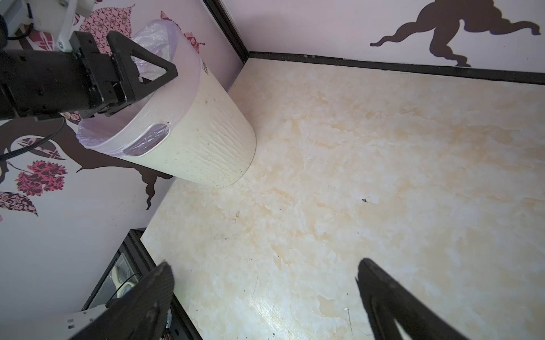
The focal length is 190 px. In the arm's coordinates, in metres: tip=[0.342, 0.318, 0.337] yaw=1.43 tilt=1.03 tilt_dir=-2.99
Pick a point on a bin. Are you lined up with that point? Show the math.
Bin: pixel (206, 141)
Where the gripper would land if lowered vertically: (340, 270)
Error right in the picture ≈ -0.192 m
Error up in the picture ≈ 0.215 m
Picture right, in the arm's axes = (cos(yaw), sin(yaw)) = (cos(1.43), sin(1.43)) = (0.140, 0.990)
Picture up, in the arm's axes = (-sin(yaw), cos(yaw)) = (-0.990, 0.140)
Move = error right × picture right + error up × picture up = -0.192 × (0.140, 0.990) + 0.215 × (-0.990, 0.140) = (-0.240, -0.160) m
Goal = tip + move = (0.342, 0.318) + (-0.240, -0.160) = (0.102, 0.158) m
Length of the move = √((-0.240)² + (-0.160)²) = 0.288 m
Lined up (within 0.02 m)? 0.288 ≥ 0.02, so no
